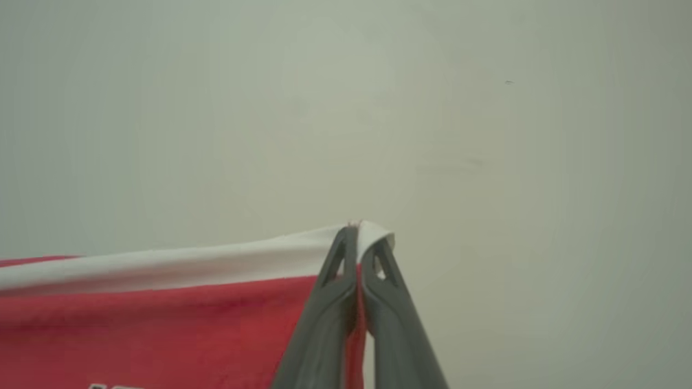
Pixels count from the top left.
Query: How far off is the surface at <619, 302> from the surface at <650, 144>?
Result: 8.7 inches
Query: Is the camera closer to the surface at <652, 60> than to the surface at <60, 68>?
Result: Yes
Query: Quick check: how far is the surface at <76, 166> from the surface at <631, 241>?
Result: 32.4 inches
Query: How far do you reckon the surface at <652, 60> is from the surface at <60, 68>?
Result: 36.1 inches
